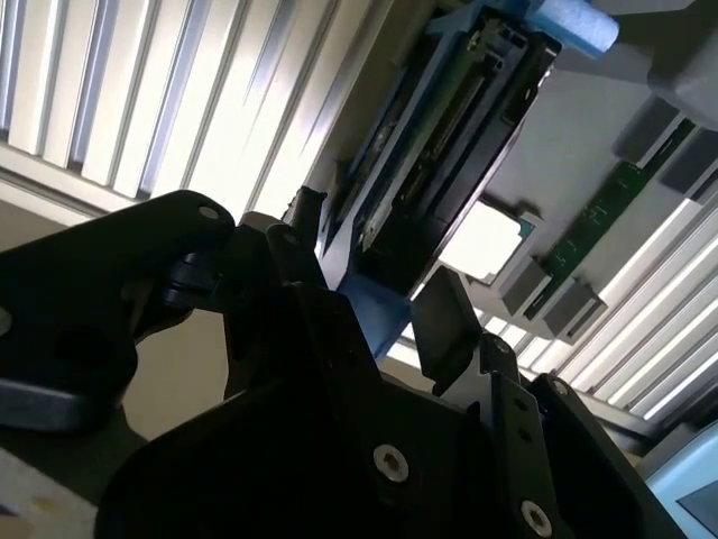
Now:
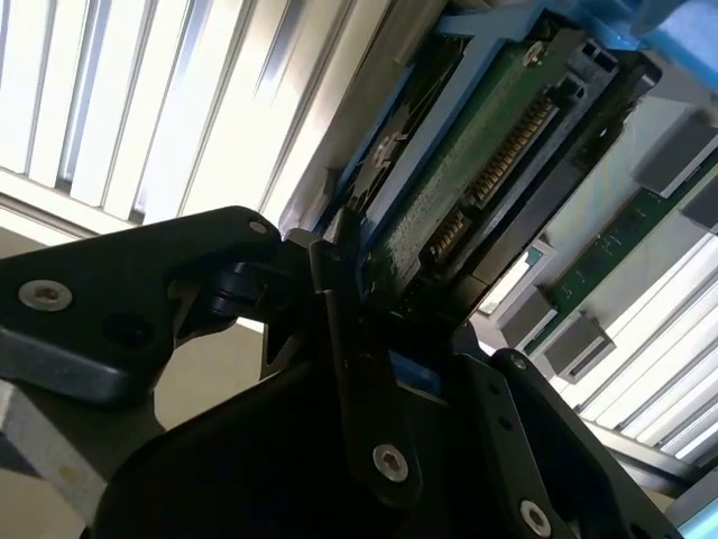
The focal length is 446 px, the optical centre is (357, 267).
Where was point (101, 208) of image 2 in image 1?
[110, 187]
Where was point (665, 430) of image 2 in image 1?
[634, 392]
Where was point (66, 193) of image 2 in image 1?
[78, 173]
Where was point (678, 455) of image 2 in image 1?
[645, 416]
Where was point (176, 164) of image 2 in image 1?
[181, 145]
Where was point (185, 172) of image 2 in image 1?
[189, 152]
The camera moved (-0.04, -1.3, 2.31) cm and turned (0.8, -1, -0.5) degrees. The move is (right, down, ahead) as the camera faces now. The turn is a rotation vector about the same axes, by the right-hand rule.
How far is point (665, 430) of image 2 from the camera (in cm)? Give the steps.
Same point in image 1: (634, 392)
Lens distortion: small
With the camera's turn undone = (634, 392) rotated by (-0.8, 1, 0.5) degrees = (645, 403)
Disparity in y = 403 - 430 = -27 px
Pixels from centre = 403 - 267 = 136 px
Depth = (focal length * move down - pixels from centre * move ahead) / disparity = (446 * (-1.3) - 136 * 2.31) / (-27) = (-579.8 - 314.16) / (-27) = -893.96 / (-27) = 33.1 cm
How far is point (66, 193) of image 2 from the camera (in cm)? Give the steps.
Same point in image 1: (78, 173)
Lens distortion: small
With the camera's turn undone = (78, 173) rotated by (-0.8, 1, 0.5) degrees = (90, 178)
Disparity in x = 90 - 66 = 24 px
Pixels from centre = 90 - 357 = -267 px
Depth = (focal length * move right - pixels from centre * move ahead) / disparity = (446 * (-0.04) - (-267) * 2.31) / 24 = (-17.84 - (-616.77)) / 24 = 598.93 / 24 = 25.0 cm
